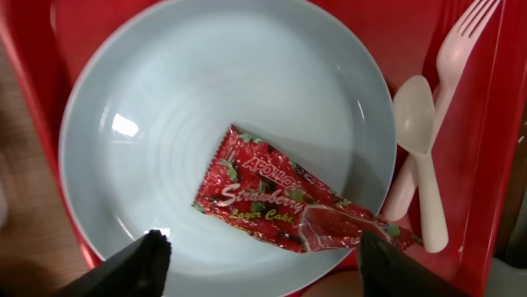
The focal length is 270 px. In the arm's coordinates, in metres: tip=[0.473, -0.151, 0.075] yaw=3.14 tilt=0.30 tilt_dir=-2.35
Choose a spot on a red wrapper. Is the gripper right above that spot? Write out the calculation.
Red wrapper: at (265, 198)
Spot straight below the gripper: (238, 177)
Error right in the picture ≈ 0.016 m
Error up in the picture ≈ -0.014 m
Picture right, in the arm's axes = (cos(yaw), sin(yaw)) = (cos(3.14), sin(3.14)) = (-1.000, 0.002)
Picture up, in the arm's axes = (-sin(yaw), cos(yaw)) = (-0.002, -1.000)
Move = error right * picture right + error up * picture up = 0.016 * (-1.000, 0.002) + (-0.014) * (-0.002, -1.000) = (-0.016, 0.014) m
New position = tip + move = (0.473, -0.151) + (-0.016, 0.014) = (0.457, -0.137) m
Distance to move = sqrt((-0.016)^2 + 0.014^2) = 0.021 m
Lined up (within 0.02 m)? 0.021 >= 0.02, so no
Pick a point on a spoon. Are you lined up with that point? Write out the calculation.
Spoon: at (415, 115)
Spot straight below the gripper: (238, 177)
Error right in the picture ≈ 0.114 m
Error up in the picture ≈ 0.036 m
Picture right, in the arm's axes = (cos(yaw), sin(yaw)) = (cos(3.14), sin(3.14)) = (-1.000, 0.002)
Picture up, in the arm's axes = (-sin(yaw), cos(yaw)) = (-0.002, -1.000)
Move = error right * picture right + error up * picture up = 0.114 * (-1.000, 0.002) + 0.036 * (-0.002, -1.000) = (-0.114, -0.036) m
New position = tip + move = (0.473, -0.151) + (-0.114, -0.036) = (0.359, -0.187) m
Distance to move = sqrt((-0.114)^2 + (-0.036)^2) = 0.120 m
Lined up (within 0.02 m)? 0.120 >= 0.02, so no
